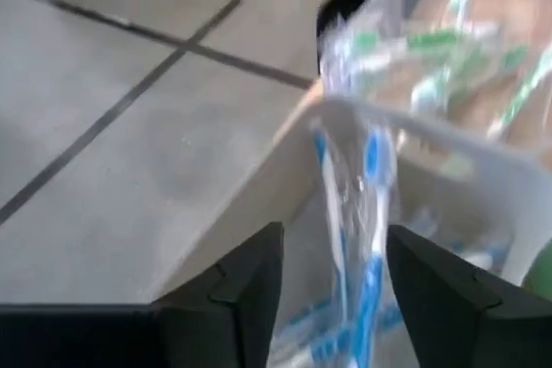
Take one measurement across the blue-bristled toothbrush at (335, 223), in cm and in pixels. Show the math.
Actual size: about 9.9 cm
Edge pixels: (322, 128), (348, 312)
Apparent size = sqrt((348 - 322)^2 + (312 - 128)^2) = 186 px
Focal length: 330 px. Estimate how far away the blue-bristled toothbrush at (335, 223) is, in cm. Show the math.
Depth = focal length * actual size / apparent size = 330 * 9.9 / 186 = 17.6 cm
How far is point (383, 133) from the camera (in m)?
0.175
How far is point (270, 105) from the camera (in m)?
1.532
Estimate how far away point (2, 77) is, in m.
1.837
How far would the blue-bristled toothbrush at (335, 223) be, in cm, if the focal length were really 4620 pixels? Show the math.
Depth = focal length * actual size / apparent size = 4620 * 9.9 / 186 = 245.9 cm
